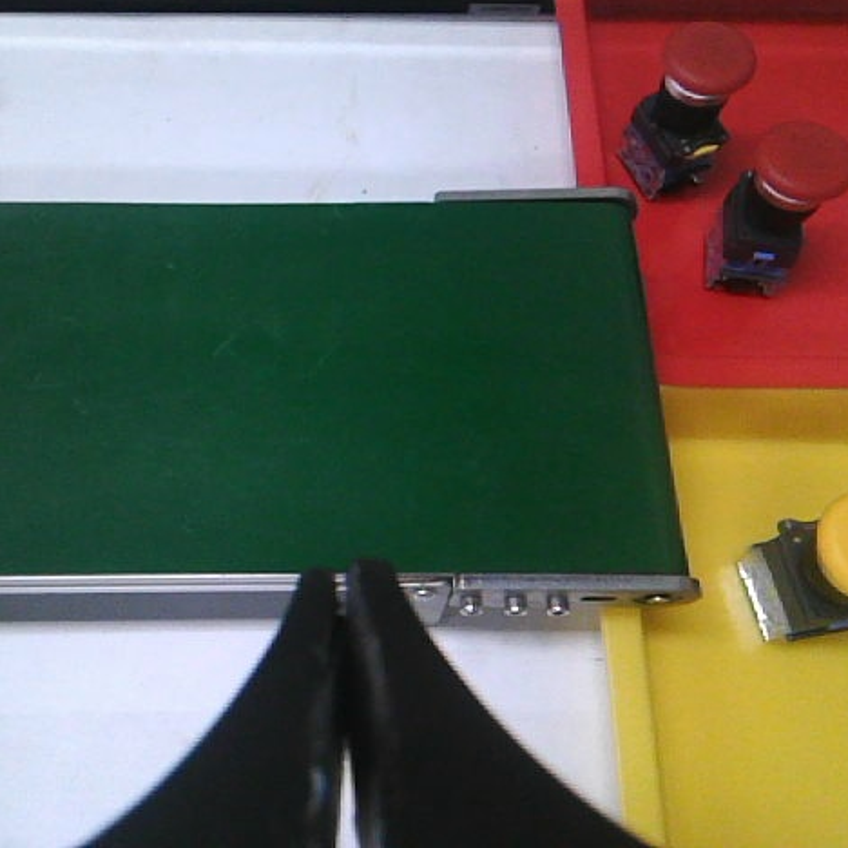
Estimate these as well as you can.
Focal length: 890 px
> How far is the yellow button from the end of the gripper fingers, in inches? Leave out the unit.
9.0
> How far is the red tray at (836, 287) from the end of the gripper fingers, in inches? Leave out the unit.
14.9
> How far is the yellow tray at (781, 740) from the end of the gripper fingers, in inches? Leave out the unit.
11.1
